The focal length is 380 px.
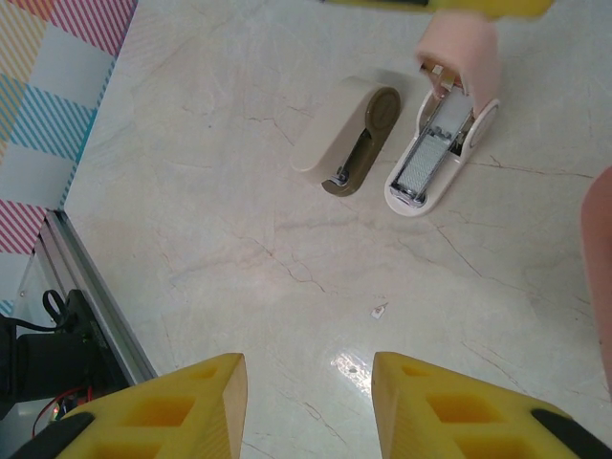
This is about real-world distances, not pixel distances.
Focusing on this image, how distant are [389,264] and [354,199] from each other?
4.5cm

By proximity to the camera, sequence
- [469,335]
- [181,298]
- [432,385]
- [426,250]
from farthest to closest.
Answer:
1. [181,298]
2. [426,250]
3. [469,335]
4. [432,385]

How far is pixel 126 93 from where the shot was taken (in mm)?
474

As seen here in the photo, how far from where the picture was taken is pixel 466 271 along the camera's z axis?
0.17 metres

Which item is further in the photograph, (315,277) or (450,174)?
(315,277)

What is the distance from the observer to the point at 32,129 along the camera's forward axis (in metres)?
0.54

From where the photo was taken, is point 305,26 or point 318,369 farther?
point 305,26

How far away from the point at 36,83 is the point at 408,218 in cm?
57.4

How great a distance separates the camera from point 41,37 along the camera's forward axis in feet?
1.66

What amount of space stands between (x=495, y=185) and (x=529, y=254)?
0.04m

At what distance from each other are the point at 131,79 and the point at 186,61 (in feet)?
0.43

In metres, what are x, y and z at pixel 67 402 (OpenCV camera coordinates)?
(-0.238, 0.174, 0.378)

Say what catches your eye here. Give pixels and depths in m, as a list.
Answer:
- cream stapler [346,129]: 0.193 m
- white stapler [435,158]: 0.177 m

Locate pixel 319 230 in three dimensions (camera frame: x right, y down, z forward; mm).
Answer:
(11, 0, 234)

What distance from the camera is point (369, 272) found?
8.15 inches

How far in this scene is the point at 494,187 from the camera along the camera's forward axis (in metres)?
0.17

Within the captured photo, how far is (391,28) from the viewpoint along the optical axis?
225 mm

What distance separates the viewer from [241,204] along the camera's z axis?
11.34 inches
